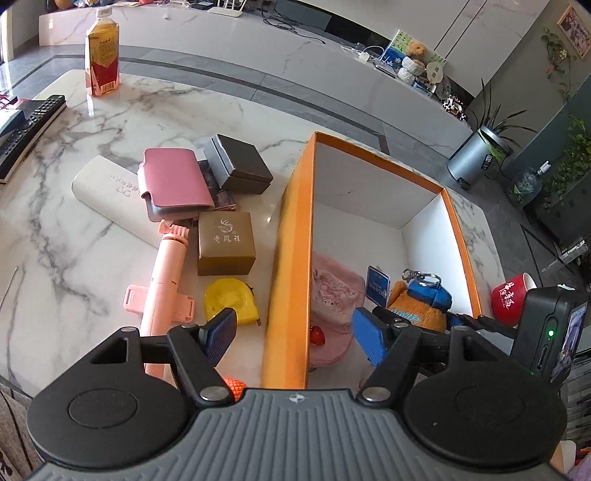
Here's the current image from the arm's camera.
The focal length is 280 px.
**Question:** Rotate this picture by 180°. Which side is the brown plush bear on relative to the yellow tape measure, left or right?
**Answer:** left

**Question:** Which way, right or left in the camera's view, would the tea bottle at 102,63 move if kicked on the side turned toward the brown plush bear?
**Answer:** left

